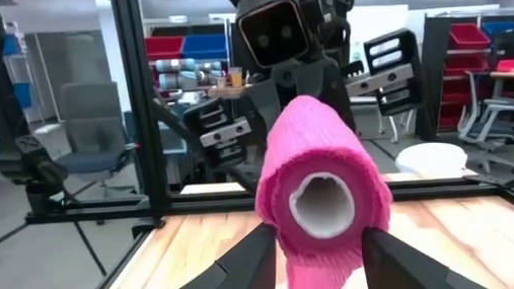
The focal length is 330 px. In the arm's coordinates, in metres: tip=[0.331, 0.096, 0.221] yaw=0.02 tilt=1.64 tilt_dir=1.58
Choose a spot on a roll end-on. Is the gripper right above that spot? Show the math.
Roll end-on: at (321, 190)
Where the gripper would land: (322, 236)
Gap right in the image: about 0.001 m
Gap up in the image: about 0.006 m
Image right, in the arm's axes = (cos(yaw), sin(yaw)) = (cos(0.02), sin(0.02)) = (1.000, 0.020)
Image up, in the arm's axes = (-sin(yaw), cos(yaw)) = (-0.020, 1.000)
Move = gap right * image right + gap up * image up = 0.001 * (1.000, 0.020) + 0.006 * (-0.020, 1.000) = (0.001, 0.006) m
New position = tip + move = (0.331, 0.096) + (0.001, 0.006) = (0.332, 0.102) m
Distance to move = sqrt(0.001^2 + 0.006^2) = 0.006 m
Lined up (within 0.02 m)? 0.006 < 0.02, so yes
